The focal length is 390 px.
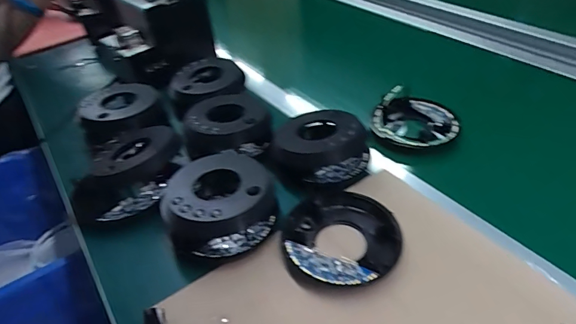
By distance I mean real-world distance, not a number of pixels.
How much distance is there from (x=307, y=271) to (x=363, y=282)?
58mm

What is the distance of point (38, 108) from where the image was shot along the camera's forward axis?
2.149 ft

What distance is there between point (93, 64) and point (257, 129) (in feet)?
1.608

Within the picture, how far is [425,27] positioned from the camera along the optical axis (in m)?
0.981

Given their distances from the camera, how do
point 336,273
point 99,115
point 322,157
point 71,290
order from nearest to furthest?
point 336,273 → point 322,157 → point 99,115 → point 71,290

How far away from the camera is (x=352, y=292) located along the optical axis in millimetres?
379

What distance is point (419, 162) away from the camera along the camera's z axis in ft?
3.420

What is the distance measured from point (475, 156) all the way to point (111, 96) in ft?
3.222

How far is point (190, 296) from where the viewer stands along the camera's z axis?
0.392 meters

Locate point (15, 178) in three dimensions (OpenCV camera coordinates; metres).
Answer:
(-0.617, 0.037, 0.876)

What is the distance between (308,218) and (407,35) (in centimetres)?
78.2

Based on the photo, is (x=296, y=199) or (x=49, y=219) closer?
(x=296, y=199)

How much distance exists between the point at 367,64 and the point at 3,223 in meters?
1.133

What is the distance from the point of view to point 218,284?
39.8cm

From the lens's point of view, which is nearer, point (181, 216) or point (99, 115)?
point (181, 216)

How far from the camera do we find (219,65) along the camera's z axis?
0.666 meters

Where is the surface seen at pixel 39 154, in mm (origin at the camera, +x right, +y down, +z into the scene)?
(-558, -17, 868)

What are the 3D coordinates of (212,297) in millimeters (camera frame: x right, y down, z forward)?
(-76, 137, 389)

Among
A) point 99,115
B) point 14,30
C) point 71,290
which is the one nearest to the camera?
point 99,115

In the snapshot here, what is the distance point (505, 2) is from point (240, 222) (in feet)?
4.829

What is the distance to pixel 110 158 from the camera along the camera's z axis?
502mm

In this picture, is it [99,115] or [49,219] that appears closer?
[99,115]

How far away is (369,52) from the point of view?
1.247 metres
